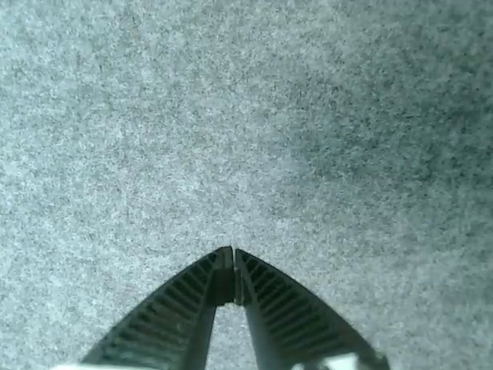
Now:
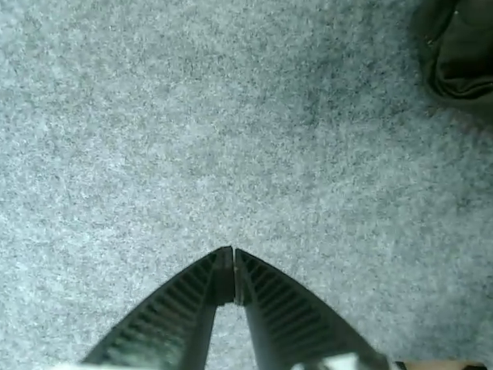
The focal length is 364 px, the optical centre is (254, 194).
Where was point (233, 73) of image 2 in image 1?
[346, 108]
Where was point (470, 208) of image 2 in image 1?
out of view
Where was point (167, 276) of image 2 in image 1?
hidden
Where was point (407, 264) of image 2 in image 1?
out of view
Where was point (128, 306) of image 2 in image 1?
hidden
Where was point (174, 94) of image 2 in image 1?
[272, 121]
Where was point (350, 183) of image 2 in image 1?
[458, 256]
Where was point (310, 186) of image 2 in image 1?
[409, 250]
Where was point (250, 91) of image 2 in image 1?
[361, 132]
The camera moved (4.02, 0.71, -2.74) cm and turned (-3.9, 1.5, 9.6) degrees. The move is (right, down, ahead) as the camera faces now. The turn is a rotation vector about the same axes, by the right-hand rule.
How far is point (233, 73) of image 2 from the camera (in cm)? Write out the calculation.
Match in image 1: (346, 108)
Lens distortion: small
Without the rotation = (346, 108) rotated by (3.9, -1.5, -9.6) degrees = (320, 68)
Parallax in x = 320 - 233 = 87 px
Pixels from centre = 320 - 254 = 66 px
Depth = (focal length * move right - pixels from centre * move ahead) / parallax = (364 * 4.02 - 66 * (-2.74)) / 87 = (1463.28 - (-180.84)) / 87 = 1644.12 / 87 = 18.9 cm
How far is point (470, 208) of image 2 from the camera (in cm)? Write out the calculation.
Match in image 1: out of view, so can't triangulate
Depth by eye: about 20.3 cm
